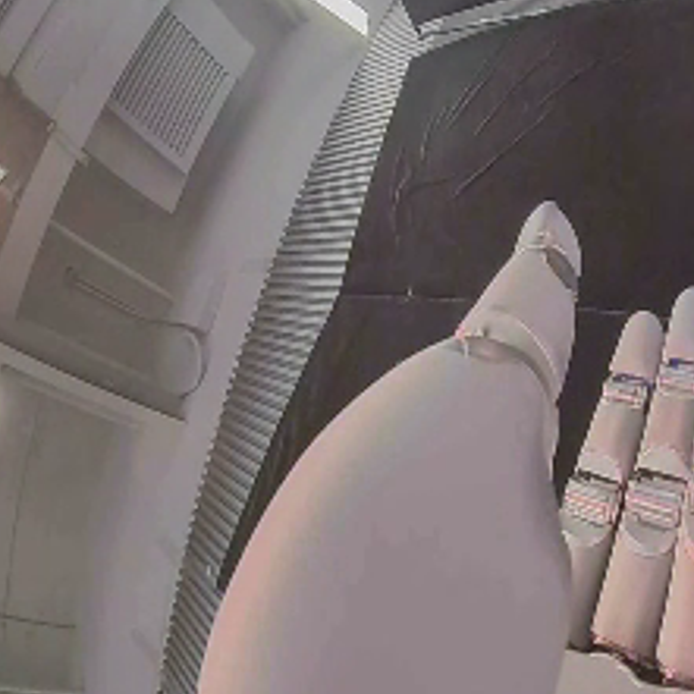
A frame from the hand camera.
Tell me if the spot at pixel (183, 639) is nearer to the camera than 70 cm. No
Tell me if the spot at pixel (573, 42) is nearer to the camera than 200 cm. Yes
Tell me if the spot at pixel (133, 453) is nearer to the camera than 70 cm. No
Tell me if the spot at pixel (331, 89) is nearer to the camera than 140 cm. No
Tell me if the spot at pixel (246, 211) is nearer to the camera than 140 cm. No
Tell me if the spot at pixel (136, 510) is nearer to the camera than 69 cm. No
